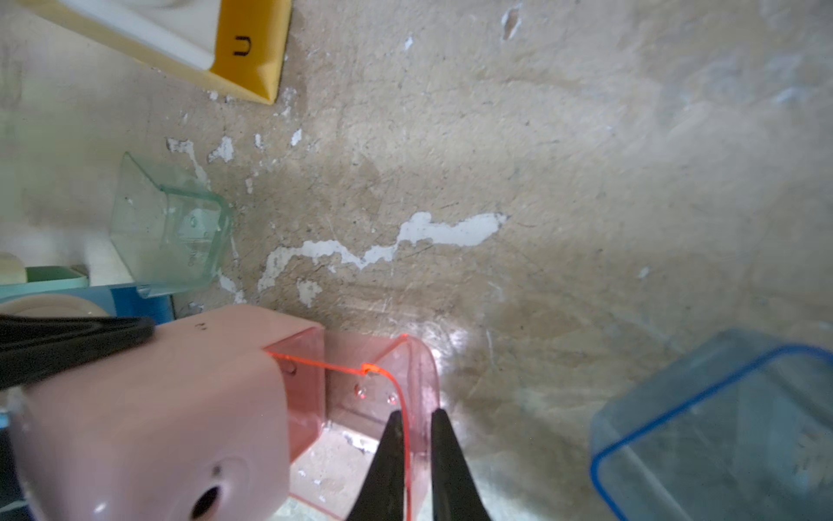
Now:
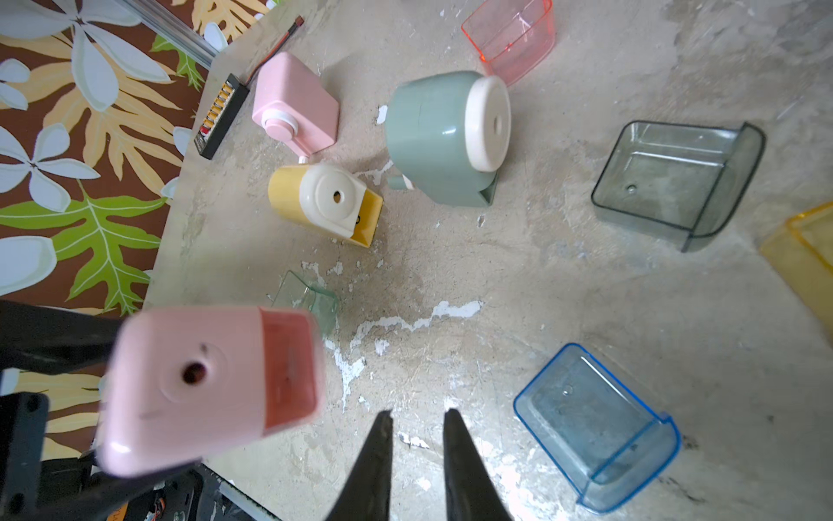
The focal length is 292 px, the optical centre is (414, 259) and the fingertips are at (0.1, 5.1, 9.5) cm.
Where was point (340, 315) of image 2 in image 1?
[238, 236]
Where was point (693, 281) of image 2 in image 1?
out of view
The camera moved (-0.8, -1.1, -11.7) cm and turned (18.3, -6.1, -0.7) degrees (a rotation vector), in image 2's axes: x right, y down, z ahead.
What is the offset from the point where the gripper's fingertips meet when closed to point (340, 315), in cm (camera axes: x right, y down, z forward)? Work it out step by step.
Match in image 1: (238, 236)
Lens distortion: small
With the camera's turn undone = (238, 236) rotated by (-18.3, 6.1, 0.7) degrees = (274, 327)
Disparity in x = 274 − 340 = -66 px
Pixels from centre = 274 − 414 = -140 px
Depth = (focal length × move right − pixels from centre × move ahead) ÷ disparity = (292 × (-0.8) − (-140) × (-11.7)) ÷ (-66) = (-233.6 − 1638) ÷ (-66) = -1871.6 ÷ (-66) = 28.4 cm
Right of the camera ≈ -7.1 cm
Down from the camera ≈ 5.1 cm
From the fingertips = (right, down, depth) − fingertips = (-7.1, 5.1, 28.4) − (0.1, 5.1, 9.5) = (-7.2, 0.0, 18.9) cm
Between the fingers? no
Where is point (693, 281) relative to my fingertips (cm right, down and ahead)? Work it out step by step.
Match in image 1: out of view, so can't triangulate
Depth ≈ 15.6 cm
Right of the camera = (x − centre x) × depth ÷ focal length = (693 − 414) × 15.6 ÷ 292 = 14.9 cm
Down from the camera = (y − centre y) × depth ÷ focal length = (281 − 259) × 15.6 ÷ 292 = 1.2 cm
From the fingertips = (right, down, depth) − fingertips = (14.9, 1.2, 15.6) − (0.1, 5.1, 9.5) = (14.8, -3.9, 6.1) cm
Between the fingers? no
